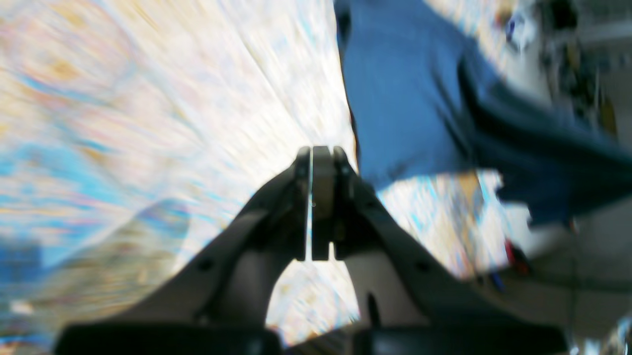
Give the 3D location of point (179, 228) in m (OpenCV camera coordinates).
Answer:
(-0.124, 0.042, 0.235)

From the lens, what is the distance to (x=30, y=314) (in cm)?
17.5

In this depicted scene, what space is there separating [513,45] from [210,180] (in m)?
1.038

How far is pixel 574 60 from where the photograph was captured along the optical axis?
51.77 inches

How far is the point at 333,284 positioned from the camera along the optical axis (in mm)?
338

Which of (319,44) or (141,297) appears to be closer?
(141,297)

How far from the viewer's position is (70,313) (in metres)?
0.187

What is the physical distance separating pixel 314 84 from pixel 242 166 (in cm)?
14.7

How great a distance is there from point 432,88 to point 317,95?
297mm

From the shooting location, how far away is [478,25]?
2.281 feet

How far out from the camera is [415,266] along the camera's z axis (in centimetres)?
6.4

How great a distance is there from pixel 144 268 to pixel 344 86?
1.037ft

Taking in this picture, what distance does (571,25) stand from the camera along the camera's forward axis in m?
1.224

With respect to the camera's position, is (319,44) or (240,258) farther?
(319,44)

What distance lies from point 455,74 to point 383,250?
643 millimetres

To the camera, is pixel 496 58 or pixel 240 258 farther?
pixel 496 58

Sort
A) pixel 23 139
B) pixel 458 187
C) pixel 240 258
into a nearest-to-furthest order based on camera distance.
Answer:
1. pixel 240 258
2. pixel 23 139
3. pixel 458 187

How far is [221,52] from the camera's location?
272mm

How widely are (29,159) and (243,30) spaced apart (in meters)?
0.217

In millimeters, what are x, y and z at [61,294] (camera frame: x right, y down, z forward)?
(-182, 81, 185)

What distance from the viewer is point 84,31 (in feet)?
0.676

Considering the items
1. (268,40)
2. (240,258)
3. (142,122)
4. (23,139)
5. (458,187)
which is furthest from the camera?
(458,187)

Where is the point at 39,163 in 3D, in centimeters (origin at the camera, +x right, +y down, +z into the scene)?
(-19.7, -1.2, 18.4)
